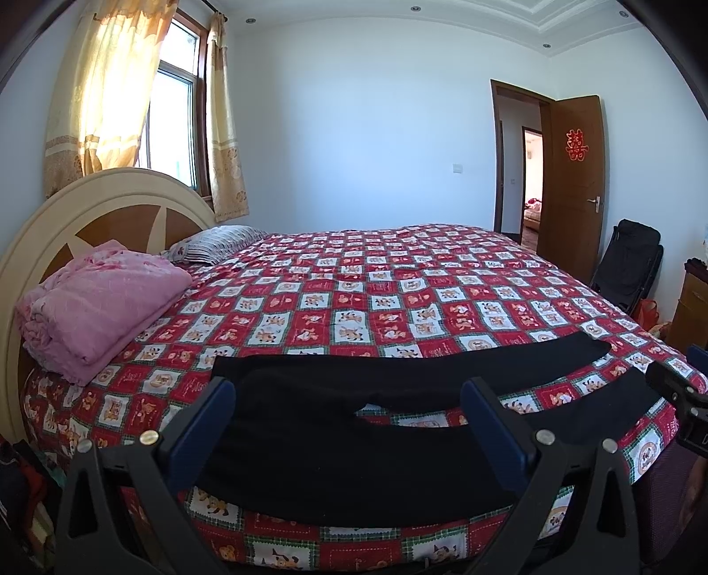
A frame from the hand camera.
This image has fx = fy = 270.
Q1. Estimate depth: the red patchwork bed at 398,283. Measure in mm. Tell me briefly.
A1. The depth is 842 mm.

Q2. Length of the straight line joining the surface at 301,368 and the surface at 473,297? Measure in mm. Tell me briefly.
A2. The distance is about 515 mm.

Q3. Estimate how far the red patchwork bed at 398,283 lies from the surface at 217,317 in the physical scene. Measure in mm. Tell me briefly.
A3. Around 554 mm, point to point.

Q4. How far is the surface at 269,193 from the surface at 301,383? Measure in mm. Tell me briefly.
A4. Around 2339 mm.

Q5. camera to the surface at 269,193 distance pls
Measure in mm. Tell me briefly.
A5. Roughly 2352 mm from the viewpoint.

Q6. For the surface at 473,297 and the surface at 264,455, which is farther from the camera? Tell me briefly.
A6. The surface at 473,297 is further.

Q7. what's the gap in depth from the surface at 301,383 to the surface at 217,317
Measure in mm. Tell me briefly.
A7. Approximately 264 mm.

